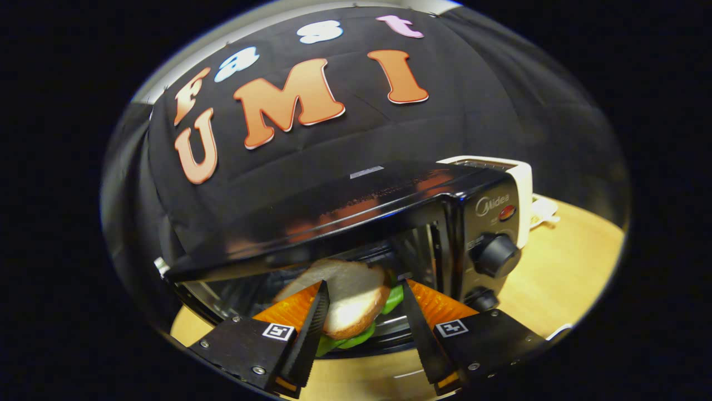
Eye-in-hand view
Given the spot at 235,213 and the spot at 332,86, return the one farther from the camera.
spot at 235,213
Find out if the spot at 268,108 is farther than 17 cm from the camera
Yes.
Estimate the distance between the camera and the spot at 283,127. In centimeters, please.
44.7
